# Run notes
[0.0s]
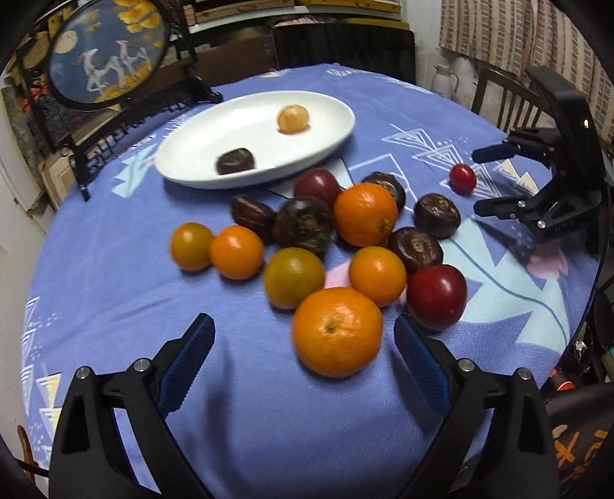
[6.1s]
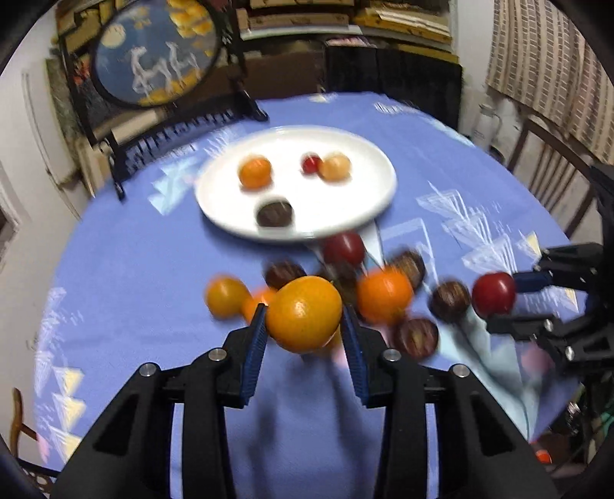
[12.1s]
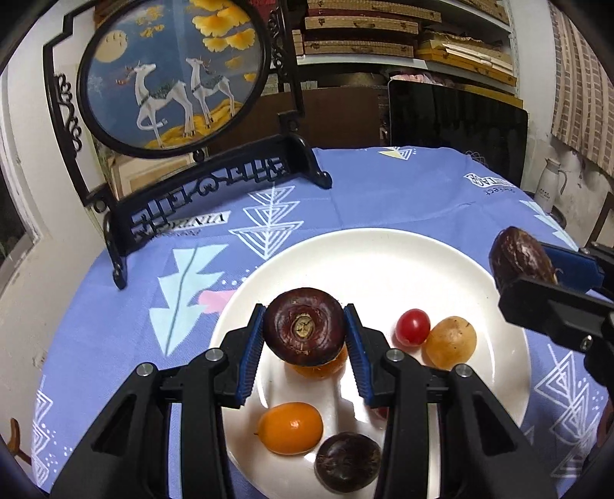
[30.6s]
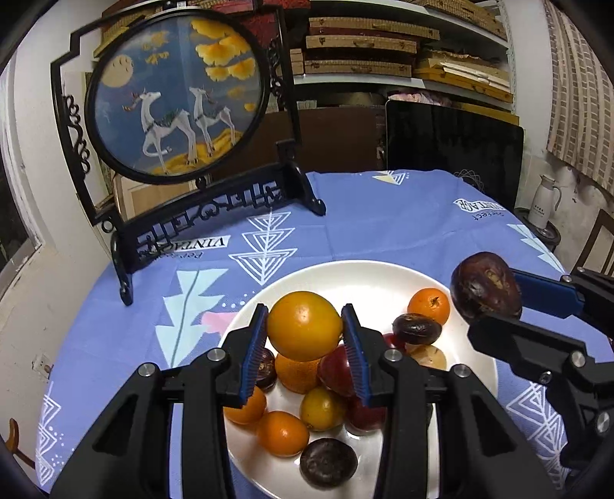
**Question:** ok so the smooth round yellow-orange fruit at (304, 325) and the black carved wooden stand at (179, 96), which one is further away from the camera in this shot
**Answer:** The black carved wooden stand

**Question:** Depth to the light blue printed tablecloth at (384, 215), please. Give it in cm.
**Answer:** 41.1 cm

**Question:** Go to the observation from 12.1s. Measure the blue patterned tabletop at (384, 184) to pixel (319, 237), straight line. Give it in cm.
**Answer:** 22.6 cm

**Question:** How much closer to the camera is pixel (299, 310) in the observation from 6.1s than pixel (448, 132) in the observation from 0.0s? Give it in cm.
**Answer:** 17.8 cm

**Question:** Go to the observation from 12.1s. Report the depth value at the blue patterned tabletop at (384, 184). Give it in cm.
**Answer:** 39.0 cm

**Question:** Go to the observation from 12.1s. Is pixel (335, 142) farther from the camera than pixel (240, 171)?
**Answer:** Yep

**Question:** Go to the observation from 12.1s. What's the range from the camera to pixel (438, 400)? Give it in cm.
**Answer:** 6.1 cm

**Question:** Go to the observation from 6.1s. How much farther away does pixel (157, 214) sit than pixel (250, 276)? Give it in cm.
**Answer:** 8.1 cm

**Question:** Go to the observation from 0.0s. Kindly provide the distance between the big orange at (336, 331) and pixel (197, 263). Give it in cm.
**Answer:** 11.0 cm

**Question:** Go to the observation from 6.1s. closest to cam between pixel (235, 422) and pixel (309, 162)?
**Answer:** Pixel (235, 422)

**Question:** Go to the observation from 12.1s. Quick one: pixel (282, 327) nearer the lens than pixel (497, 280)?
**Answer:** Nope

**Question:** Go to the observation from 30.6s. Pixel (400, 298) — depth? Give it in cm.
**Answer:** 24.4 cm

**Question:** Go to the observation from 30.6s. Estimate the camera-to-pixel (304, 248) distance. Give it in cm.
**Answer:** 35.7 cm

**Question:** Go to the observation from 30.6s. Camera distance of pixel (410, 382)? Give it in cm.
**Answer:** 6.1 cm

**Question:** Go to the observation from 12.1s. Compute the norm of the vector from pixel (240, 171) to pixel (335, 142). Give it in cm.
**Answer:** 78.8 cm

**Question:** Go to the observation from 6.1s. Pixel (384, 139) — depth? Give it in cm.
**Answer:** 39.7 cm

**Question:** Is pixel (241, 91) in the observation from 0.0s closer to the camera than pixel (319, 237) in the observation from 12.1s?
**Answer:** Nope

